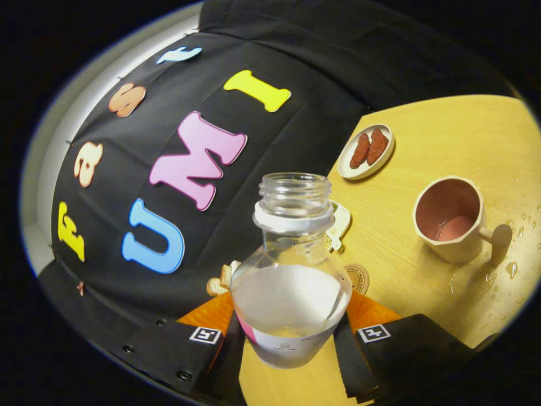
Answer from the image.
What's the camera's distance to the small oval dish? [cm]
44.3
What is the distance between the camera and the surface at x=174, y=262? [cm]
64.7
